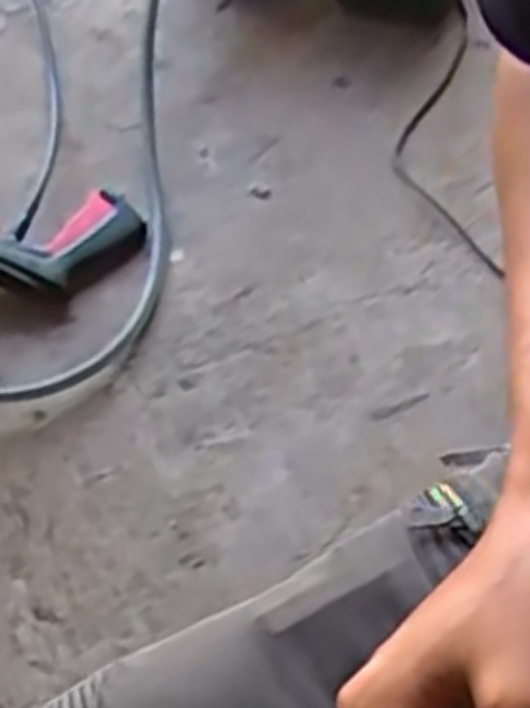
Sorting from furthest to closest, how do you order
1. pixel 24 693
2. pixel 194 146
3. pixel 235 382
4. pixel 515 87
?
pixel 194 146
pixel 235 382
pixel 24 693
pixel 515 87

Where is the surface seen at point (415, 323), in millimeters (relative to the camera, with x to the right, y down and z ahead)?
(168, -33, 1319)

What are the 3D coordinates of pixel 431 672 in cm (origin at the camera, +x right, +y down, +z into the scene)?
(4.9, 9.4, 33.8)

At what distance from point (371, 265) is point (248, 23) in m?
0.389

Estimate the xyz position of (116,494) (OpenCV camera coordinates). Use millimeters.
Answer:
(-155, 147, 1232)

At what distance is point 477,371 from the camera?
4.164ft

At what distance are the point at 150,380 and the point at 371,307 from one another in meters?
0.261

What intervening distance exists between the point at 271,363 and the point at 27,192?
371mm

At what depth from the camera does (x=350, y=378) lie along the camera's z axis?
1.285m

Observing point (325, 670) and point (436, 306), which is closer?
point (325, 670)

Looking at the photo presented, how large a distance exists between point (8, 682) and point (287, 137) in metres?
0.732

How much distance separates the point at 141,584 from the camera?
46.17 inches

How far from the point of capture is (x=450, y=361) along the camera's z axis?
4.197ft

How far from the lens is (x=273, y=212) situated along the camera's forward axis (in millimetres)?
1427

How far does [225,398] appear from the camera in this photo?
1.295 m

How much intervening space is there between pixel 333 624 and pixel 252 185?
3.210ft

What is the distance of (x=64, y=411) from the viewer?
129.1 cm

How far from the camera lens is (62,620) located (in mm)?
1155

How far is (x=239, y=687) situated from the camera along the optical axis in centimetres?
50.7

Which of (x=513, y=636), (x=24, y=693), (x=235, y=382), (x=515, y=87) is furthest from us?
(x=235, y=382)

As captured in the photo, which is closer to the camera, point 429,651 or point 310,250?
point 429,651

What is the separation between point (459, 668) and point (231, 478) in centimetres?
90.4

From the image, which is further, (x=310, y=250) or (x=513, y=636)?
(x=310, y=250)
